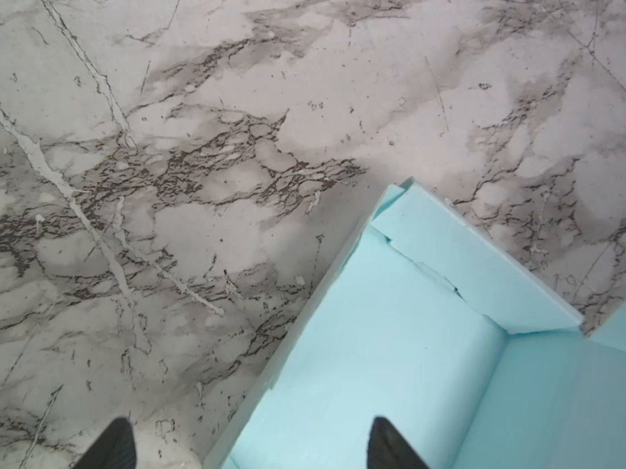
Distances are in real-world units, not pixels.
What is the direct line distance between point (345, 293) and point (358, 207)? Looks like 0.049 metres.
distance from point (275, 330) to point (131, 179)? ~0.108 metres
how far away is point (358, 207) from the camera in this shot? 0.229 metres, roughly.
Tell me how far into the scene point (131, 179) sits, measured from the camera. It's 0.193 metres away.
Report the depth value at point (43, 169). Somewhere near 0.180 metres.
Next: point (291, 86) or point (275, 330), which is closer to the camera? Going with point (275, 330).
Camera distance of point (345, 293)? It's about 0.209 metres away.
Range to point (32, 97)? Close to 0.188 metres.
